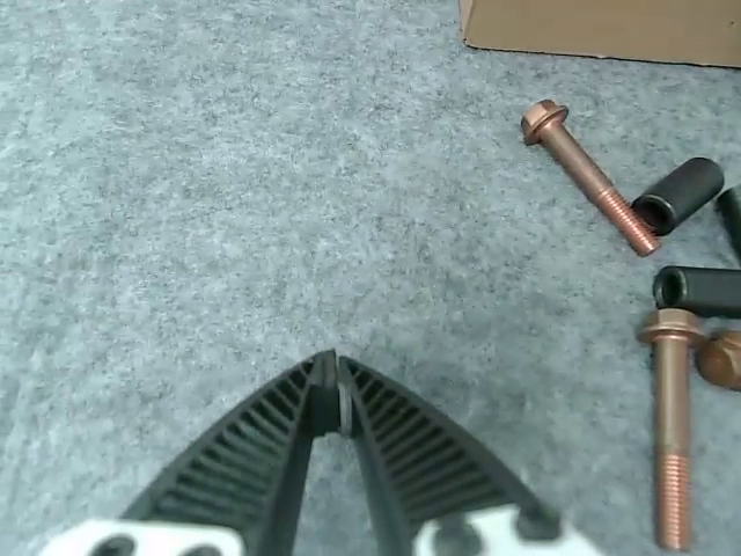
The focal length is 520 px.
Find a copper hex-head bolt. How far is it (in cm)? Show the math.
Pixel: (719, 358)
Edges: (719, 335), (719, 385)
Apparent size = 385 - 335 = 50 px
Actual size ≈ 1.7 cm
Depth = focal length * actual size / apparent size = 520 * 1.7 / 50 = 17.7 cm
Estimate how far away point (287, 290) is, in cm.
18.6
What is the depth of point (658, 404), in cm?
17.1
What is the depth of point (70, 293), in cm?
17.9
